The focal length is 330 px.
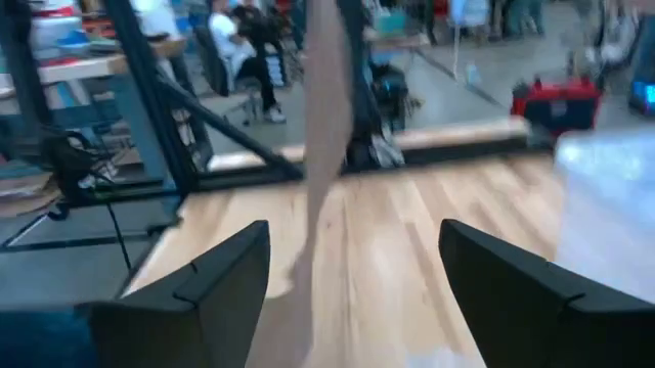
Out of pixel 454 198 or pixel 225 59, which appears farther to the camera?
pixel 225 59

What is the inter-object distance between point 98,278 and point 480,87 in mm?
3555

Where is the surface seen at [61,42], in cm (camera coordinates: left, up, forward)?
(111.0, 58.2, 137.2)

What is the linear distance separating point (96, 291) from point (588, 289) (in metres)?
1.939

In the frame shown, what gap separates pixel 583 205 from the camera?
323mm

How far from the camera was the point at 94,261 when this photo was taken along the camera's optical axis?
1.757 m

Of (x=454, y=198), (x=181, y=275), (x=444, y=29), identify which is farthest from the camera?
(x=444, y=29)

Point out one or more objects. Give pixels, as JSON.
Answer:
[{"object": "strip", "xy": [328, 111]}]

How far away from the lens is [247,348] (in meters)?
0.083

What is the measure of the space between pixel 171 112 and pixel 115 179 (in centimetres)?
27.4

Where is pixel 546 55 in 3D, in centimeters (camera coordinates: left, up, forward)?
(-267.9, 153.2, 399.4)

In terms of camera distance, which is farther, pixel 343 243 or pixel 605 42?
pixel 605 42

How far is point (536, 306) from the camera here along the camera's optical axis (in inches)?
2.56

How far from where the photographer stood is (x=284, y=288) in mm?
431

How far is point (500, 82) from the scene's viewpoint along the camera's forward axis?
11.148 ft

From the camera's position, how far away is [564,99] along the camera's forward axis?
2160 millimetres

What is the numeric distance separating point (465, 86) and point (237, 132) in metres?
3.488

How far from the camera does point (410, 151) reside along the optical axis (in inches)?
27.44
